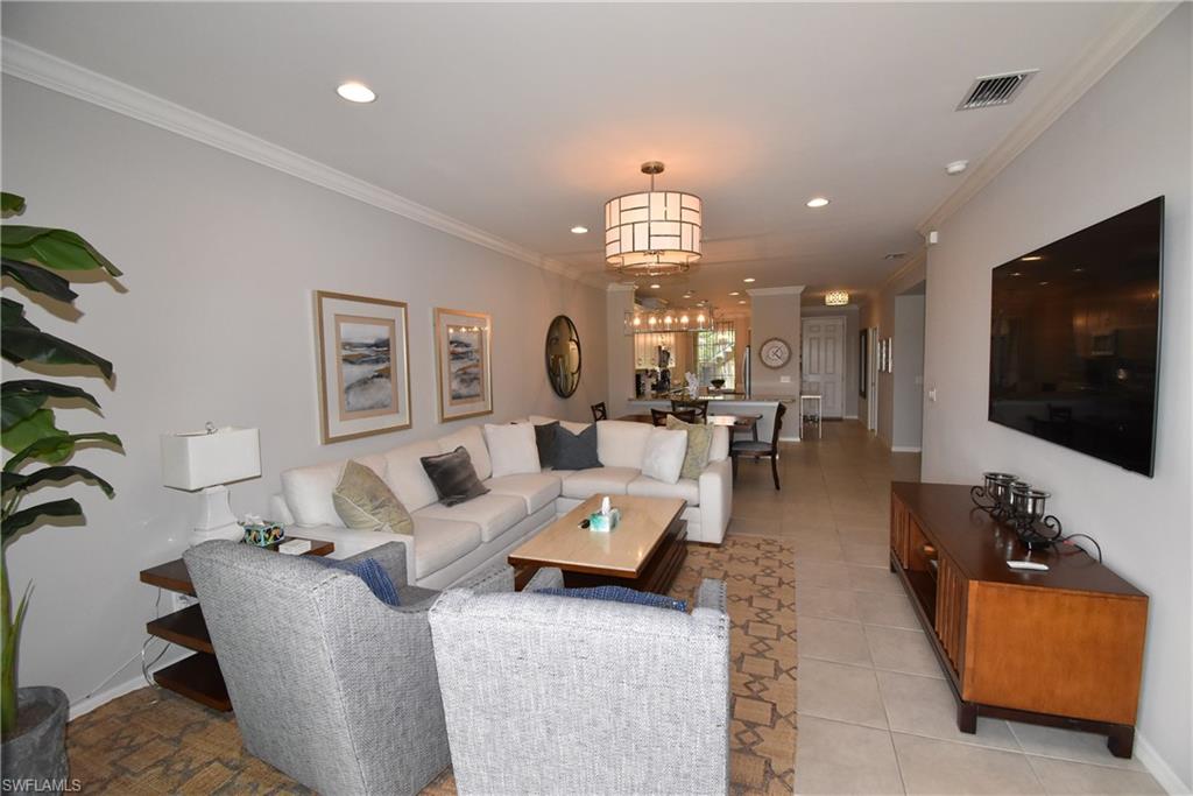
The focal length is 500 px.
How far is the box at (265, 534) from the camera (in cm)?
285.8
